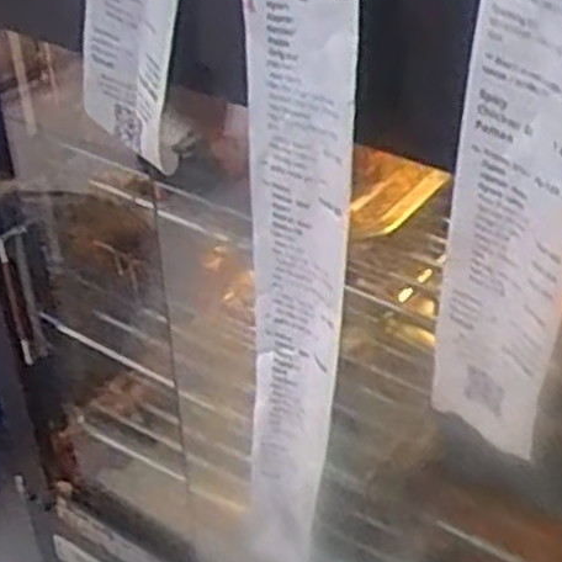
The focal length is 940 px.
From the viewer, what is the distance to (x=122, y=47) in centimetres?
42.9

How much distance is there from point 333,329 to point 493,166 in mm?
113

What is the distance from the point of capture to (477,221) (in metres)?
0.351

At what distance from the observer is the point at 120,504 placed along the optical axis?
734mm

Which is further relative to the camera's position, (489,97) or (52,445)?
(52,445)

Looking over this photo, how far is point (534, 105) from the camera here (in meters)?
0.305

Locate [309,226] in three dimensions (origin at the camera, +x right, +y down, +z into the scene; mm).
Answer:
(12, -23, 399)

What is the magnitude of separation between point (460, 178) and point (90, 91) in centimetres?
19.4

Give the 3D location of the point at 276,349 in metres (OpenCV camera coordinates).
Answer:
(-0.002, 0.032, 0.441)

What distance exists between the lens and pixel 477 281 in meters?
0.367

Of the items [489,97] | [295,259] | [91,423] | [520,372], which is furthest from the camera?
[91,423]

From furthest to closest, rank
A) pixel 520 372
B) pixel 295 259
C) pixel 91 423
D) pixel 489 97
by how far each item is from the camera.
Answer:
pixel 91 423
pixel 295 259
pixel 520 372
pixel 489 97

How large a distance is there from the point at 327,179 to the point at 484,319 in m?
0.085

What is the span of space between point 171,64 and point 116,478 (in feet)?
1.424

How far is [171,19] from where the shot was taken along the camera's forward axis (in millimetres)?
399

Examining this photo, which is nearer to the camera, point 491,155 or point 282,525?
point 491,155

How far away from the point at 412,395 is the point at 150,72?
0.253m

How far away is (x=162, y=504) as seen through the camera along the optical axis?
0.753 metres

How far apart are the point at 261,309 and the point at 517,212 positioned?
0.473 ft

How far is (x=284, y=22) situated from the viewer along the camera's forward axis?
36.3 cm

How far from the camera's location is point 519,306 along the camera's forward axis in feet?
1.159

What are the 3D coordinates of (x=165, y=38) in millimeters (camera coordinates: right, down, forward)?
(-50, -107, 414)
